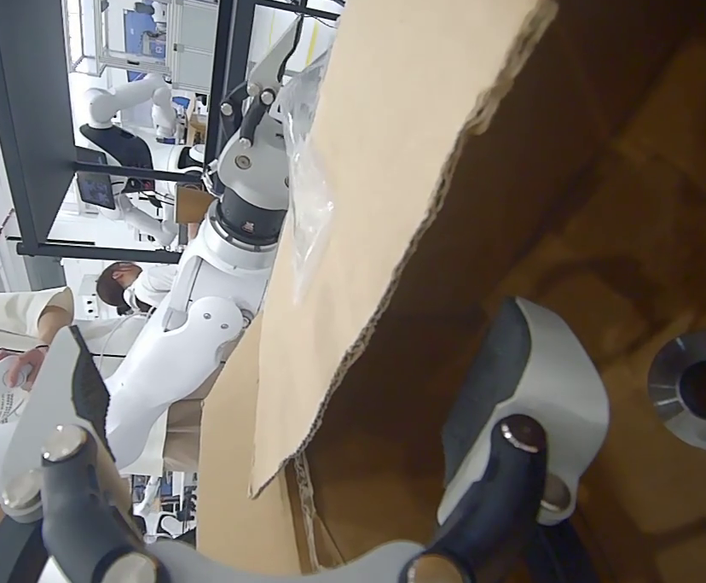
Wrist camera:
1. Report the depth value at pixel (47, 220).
70 cm
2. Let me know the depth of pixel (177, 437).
88 cm
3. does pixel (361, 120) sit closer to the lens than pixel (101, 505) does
No
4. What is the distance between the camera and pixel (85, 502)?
6 cm
